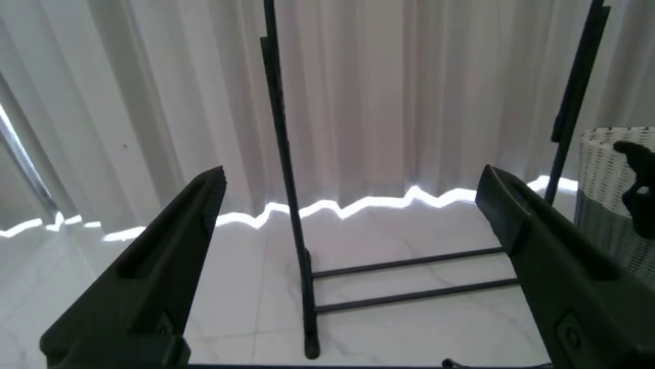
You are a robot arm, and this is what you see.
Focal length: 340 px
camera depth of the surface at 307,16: 109 cm.
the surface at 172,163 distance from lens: 128 cm.
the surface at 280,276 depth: 110 cm.
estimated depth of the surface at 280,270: 113 cm.
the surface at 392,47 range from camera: 115 cm.
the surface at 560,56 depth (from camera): 121 cm.
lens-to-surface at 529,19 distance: 114 cm.
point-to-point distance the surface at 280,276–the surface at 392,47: 87 cm.
